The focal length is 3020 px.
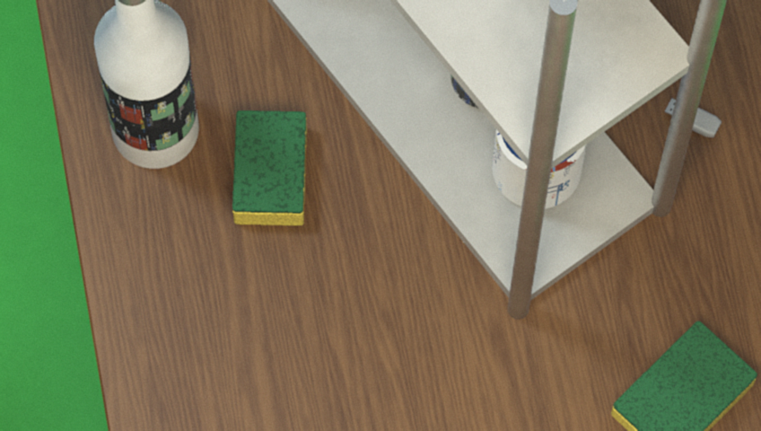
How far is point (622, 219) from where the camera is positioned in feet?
8.513

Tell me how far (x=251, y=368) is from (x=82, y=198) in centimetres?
21.4

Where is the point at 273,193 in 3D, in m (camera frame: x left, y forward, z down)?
(0.092, 2.579, -0.019)

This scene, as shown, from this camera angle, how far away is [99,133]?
8.651 feet

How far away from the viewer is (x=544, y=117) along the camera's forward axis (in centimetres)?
216.4

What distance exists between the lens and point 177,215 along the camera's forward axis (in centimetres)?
261.0

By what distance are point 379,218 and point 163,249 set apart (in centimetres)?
18.7

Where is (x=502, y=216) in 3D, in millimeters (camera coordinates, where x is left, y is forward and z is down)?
(-104, 2595, 1)

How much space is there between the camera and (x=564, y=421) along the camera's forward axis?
100.20 inches

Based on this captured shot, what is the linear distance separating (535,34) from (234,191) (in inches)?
14.62

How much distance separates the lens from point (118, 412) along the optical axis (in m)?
2.546

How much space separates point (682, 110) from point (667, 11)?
30.3 centimetres

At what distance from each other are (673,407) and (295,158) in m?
0.386

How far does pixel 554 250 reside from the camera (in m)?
2.584

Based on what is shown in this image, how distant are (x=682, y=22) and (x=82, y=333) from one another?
1.031 metres

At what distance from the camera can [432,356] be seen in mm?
2565

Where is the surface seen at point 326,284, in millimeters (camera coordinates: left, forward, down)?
(47, 2588, 59)

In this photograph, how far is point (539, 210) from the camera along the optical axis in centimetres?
233.9
